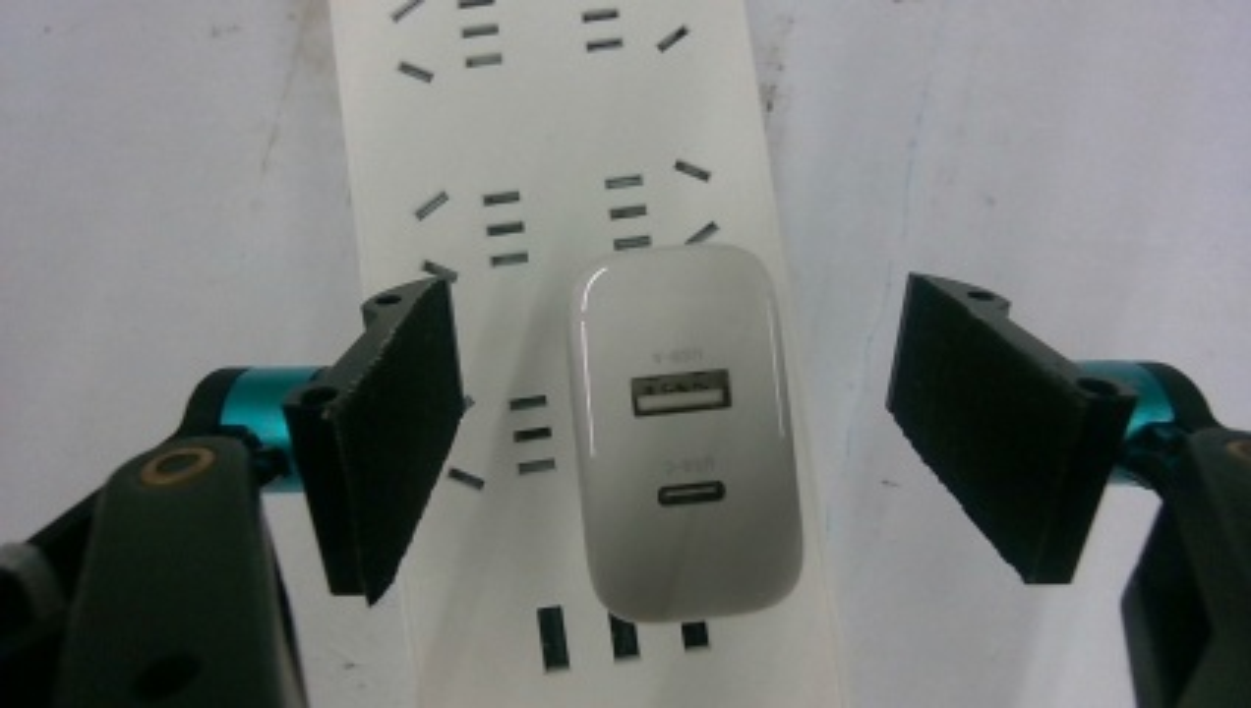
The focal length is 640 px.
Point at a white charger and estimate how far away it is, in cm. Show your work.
Position in the image: (674, 337)
Edge pixels: (664, 247), (701, 617)
Apparent size = √((701 − 664)² + (617 − 247)²) = 372 px
Physical size ≈ 5.8 cm
Distance = focal length × physical size ÷ apparent size = 640 × 5.8 ÷ 372 = 10.0 cm
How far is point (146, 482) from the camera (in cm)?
6.5
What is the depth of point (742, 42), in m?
0.13
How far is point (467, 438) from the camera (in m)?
0.13
